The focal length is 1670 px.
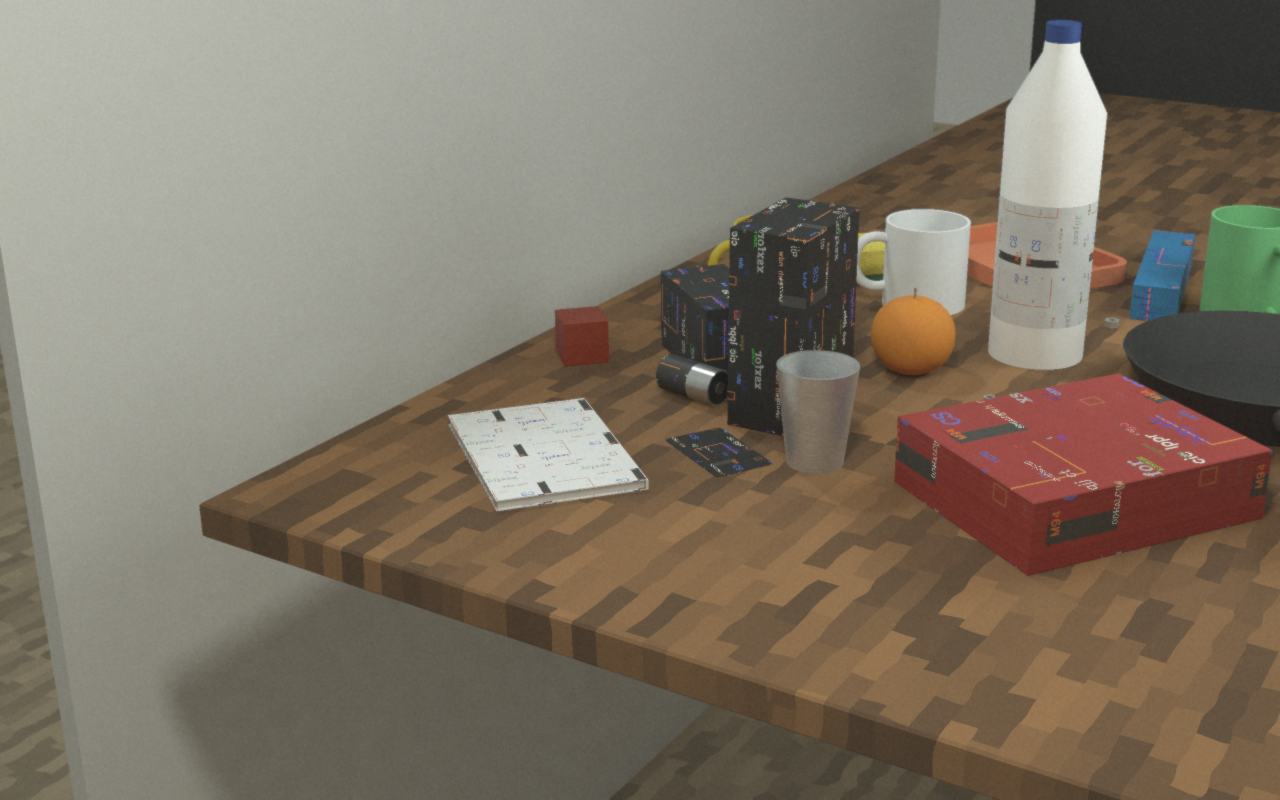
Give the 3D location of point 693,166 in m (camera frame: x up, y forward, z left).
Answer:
(0.309, 2.206, -0.071)

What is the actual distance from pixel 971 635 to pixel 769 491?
0.253 metres

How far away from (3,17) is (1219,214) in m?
1.127

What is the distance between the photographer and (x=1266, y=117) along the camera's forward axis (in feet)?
8.251

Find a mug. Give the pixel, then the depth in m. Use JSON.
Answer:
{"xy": [922, 257], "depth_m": 1.663}

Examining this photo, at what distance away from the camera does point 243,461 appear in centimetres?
159.0

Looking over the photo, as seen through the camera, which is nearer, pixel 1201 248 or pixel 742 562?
pixel 742 562

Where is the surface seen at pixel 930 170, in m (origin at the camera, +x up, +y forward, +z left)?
(0.308, 2.234, -0.390)

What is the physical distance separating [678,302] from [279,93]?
1.361ft

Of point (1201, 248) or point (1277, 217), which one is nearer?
point (1277, 217)

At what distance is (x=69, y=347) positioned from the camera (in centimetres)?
138.6

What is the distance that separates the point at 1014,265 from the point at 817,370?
27.7 cm

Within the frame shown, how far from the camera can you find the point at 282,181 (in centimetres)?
156.0

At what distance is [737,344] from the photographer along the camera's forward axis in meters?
1.398

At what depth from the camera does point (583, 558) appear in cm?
120.4

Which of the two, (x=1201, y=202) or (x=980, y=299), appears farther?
(x=1201, y=202)

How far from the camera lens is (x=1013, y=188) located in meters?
1.505

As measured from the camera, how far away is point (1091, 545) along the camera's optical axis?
1.189 metres
